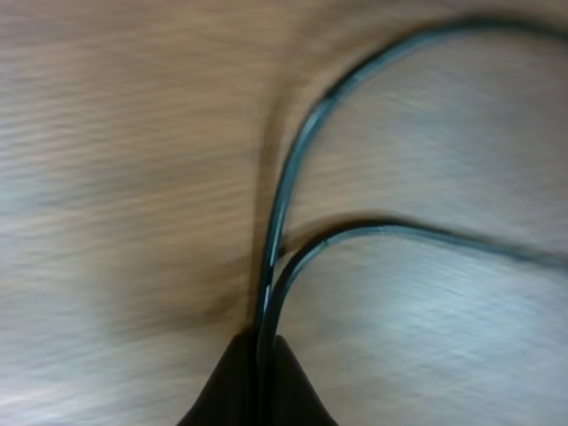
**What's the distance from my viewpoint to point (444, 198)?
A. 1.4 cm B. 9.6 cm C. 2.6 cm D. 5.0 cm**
B. 9.6 cm

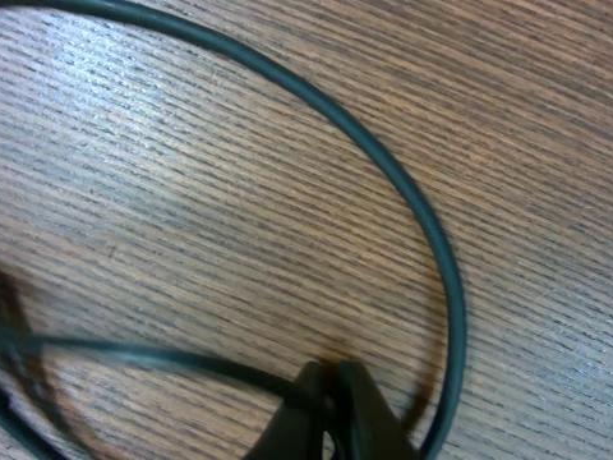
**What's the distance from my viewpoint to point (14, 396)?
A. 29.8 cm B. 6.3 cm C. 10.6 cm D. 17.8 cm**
C. 10.6 cm

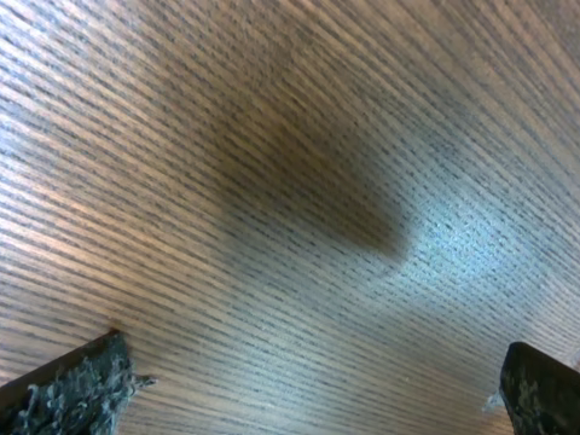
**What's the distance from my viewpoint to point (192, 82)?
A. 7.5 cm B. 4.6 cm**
A. 7.5 cm

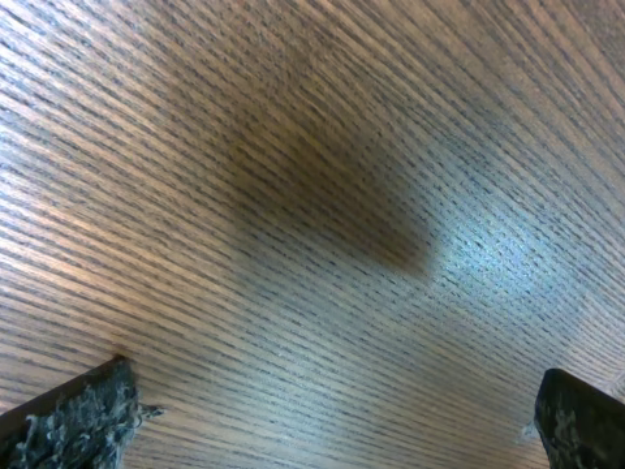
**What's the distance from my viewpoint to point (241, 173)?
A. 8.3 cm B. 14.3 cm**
A. 8.3 cm

